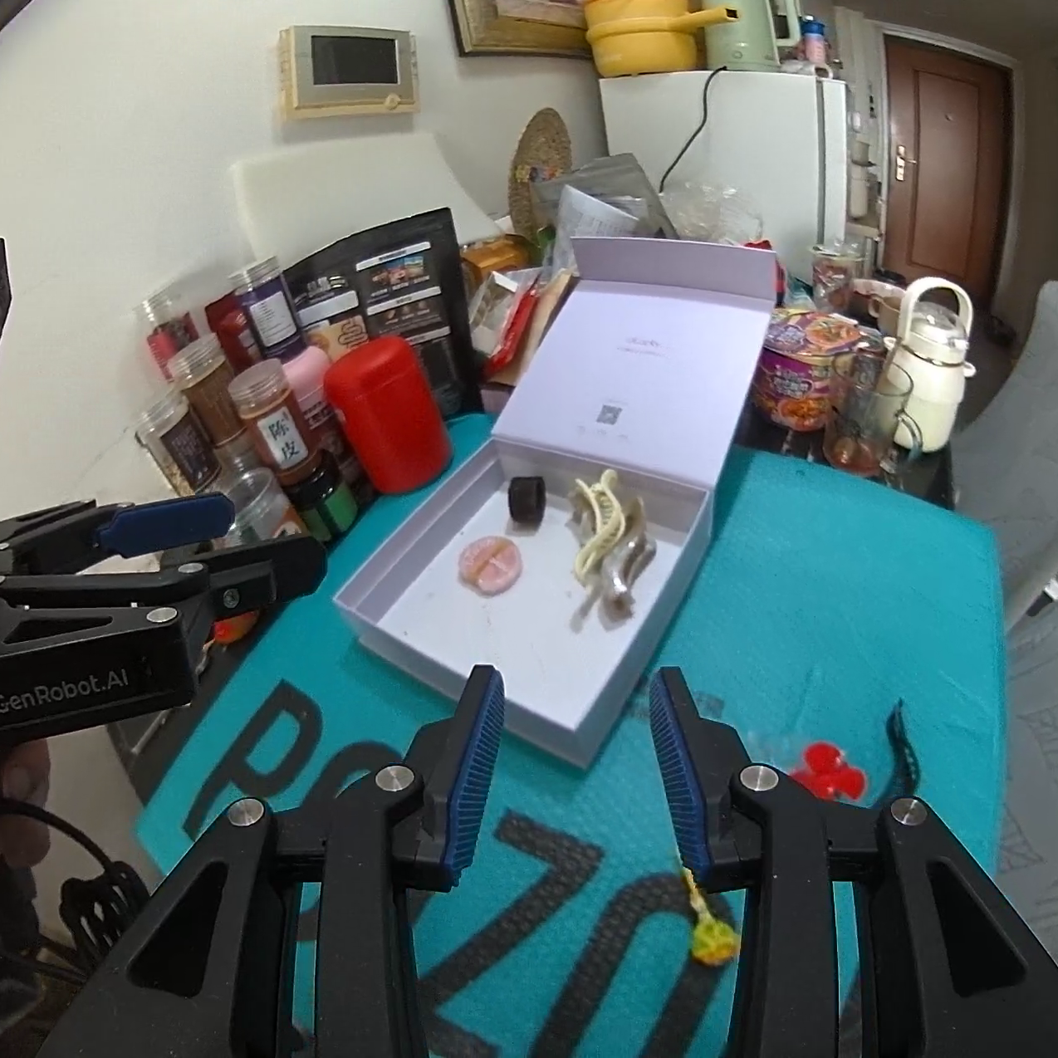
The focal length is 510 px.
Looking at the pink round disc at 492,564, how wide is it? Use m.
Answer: It measures about 0.057 metres.
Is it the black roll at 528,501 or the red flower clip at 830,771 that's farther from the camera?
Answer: Farther: the black roll
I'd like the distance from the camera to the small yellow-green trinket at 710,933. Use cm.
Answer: That's 21.4 centimetres.
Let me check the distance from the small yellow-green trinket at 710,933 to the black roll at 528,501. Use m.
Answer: Approximately 0.360 metres.
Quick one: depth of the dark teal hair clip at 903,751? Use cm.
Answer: 26.9 centimetres or so.
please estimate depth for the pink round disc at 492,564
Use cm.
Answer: Close to 42.9 centimetres.
